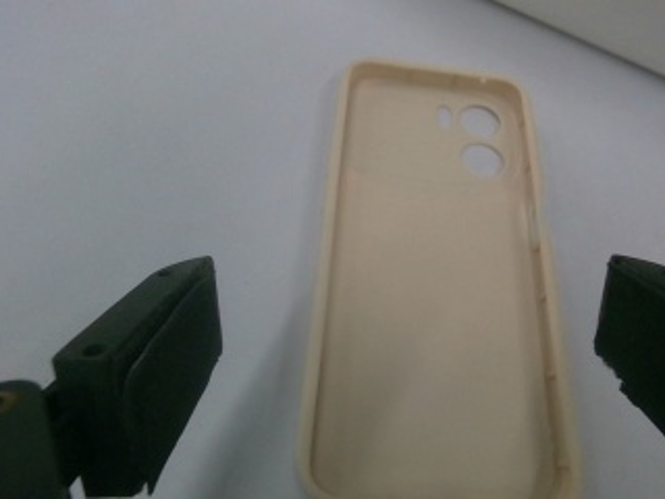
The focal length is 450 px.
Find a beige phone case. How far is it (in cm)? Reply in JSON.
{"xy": [437, 418], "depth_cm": 13.9}
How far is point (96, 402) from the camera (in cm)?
6.0
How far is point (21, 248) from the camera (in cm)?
14.7
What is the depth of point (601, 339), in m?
0.09
